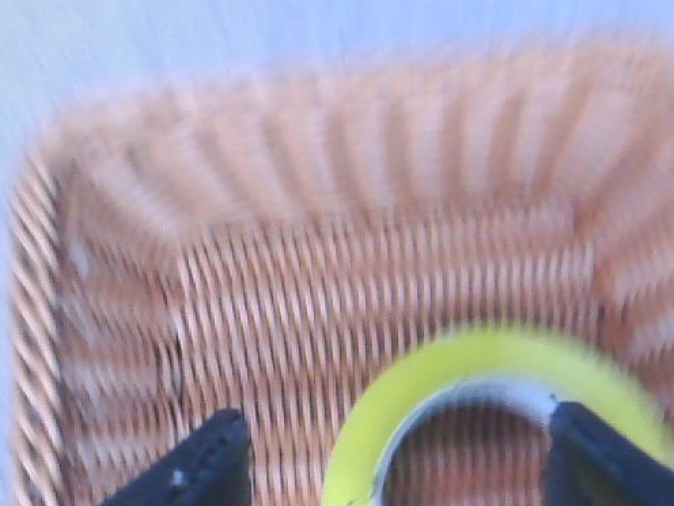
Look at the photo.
Suppose a toy car drives from the yellow tape at (551, 359) straight to the photo's left side. Does it have to cross the middle of the photo?
Yes.
If this image were projected onto a see-through screen, is the yellow tape at (551, 359) on the right or left for viewers on the projector's side?
Right.
